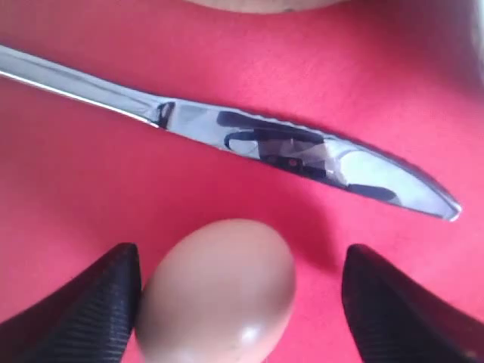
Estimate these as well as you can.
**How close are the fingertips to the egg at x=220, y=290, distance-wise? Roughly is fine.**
Around 20mm

